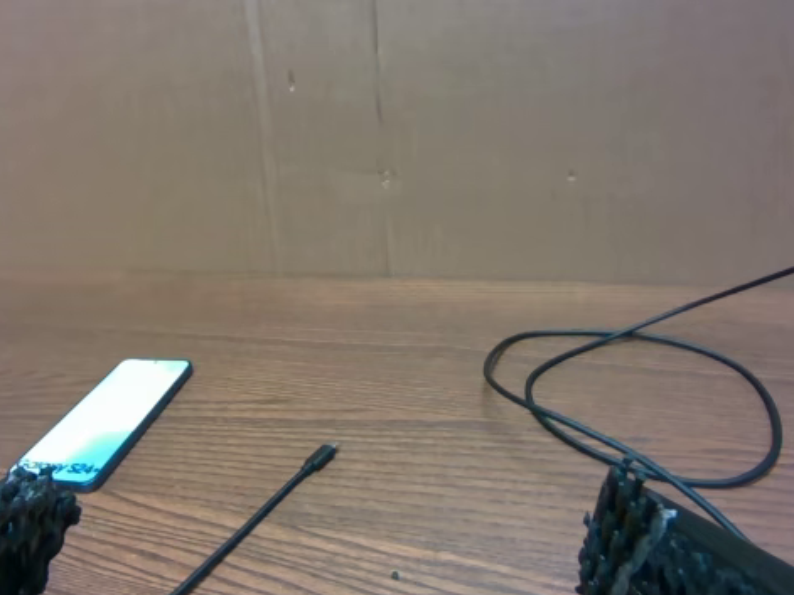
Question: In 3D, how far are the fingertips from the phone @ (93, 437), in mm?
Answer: 374

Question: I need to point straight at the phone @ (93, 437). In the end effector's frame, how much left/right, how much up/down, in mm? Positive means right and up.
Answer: -182, -196

